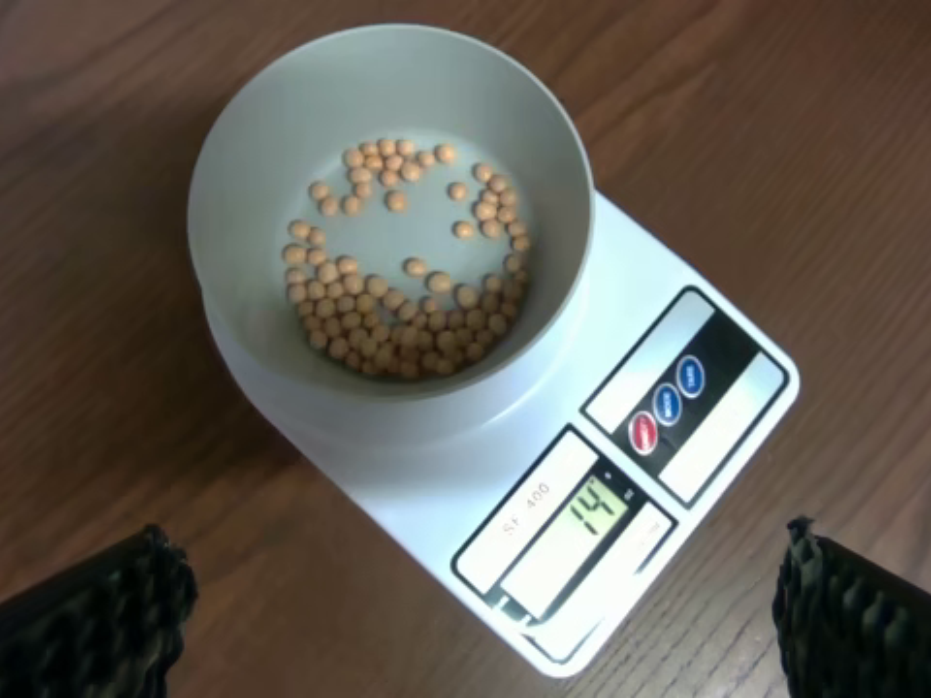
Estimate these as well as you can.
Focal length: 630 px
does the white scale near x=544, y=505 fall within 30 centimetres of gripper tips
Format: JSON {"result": true}
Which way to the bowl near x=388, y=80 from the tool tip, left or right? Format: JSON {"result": "left"}
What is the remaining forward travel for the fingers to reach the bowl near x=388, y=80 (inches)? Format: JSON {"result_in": 6.4}
